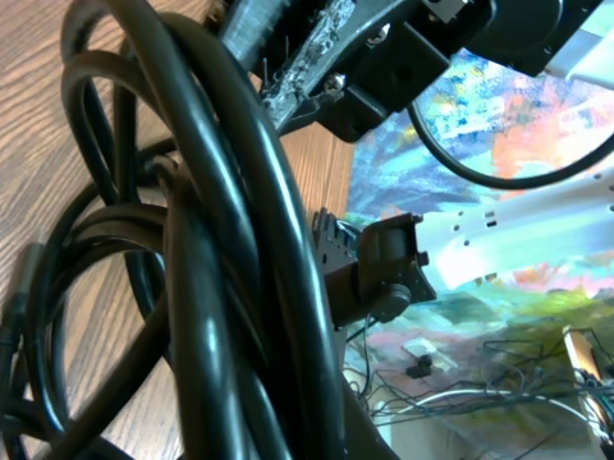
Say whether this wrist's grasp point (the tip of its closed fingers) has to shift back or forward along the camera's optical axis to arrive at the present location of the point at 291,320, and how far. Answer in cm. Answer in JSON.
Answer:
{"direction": "back", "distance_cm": 3.1}

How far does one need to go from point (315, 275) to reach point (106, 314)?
0.324 metres

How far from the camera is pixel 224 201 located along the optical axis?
2.56 inches

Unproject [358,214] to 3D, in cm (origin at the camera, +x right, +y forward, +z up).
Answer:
(14.3, 116.1, 4.4)

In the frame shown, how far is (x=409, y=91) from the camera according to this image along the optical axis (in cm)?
15.8

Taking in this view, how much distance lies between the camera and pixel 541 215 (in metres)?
0.342

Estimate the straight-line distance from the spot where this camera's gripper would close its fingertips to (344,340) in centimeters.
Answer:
40.8

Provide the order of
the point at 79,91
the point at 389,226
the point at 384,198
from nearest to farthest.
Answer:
1. the point at 79,91
2. the point at 389,226
3. the point at 384,198

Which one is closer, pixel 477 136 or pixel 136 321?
pixel 136 321

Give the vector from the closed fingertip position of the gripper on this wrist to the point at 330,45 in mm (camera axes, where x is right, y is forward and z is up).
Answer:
(9, 8, 80)

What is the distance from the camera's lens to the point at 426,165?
100.3 cm

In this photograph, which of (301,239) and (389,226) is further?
(389,226)

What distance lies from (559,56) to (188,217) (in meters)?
0.228

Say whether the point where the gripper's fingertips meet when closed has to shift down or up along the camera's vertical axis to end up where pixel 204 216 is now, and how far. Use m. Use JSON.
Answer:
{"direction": "up", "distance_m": 0.036}

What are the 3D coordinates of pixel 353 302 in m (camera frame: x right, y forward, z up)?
(0.048, 0.428, -0.074)

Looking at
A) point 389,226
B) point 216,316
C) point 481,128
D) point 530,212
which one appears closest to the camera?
point 216,316

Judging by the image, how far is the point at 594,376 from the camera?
1191 millimetres

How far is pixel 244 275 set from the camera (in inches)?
2.58

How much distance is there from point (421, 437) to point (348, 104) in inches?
80.02

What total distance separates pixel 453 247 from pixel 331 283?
0.141 meters

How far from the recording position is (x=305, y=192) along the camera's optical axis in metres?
0.607

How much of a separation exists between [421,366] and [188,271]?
174.4 centimetres

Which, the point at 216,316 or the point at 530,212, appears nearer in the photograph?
the point at 216,316

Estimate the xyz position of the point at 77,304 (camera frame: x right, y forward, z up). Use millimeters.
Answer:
(-182, 325, -59)

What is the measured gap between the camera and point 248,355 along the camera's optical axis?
0.064 meters

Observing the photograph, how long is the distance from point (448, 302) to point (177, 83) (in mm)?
1428

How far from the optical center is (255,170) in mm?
67
